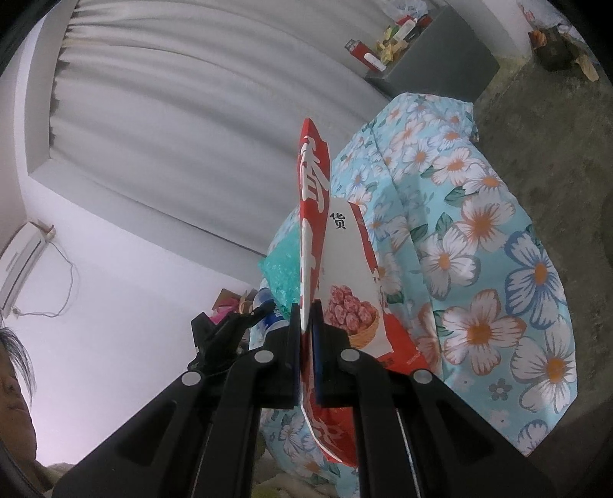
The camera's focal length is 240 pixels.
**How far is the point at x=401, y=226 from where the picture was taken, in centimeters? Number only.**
26.0

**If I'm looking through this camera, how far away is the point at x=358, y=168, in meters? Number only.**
0.405

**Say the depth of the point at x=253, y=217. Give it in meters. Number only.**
1.510

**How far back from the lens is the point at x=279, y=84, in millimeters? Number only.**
901

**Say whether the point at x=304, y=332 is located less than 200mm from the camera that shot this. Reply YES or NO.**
YES

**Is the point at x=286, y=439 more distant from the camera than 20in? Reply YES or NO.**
NO

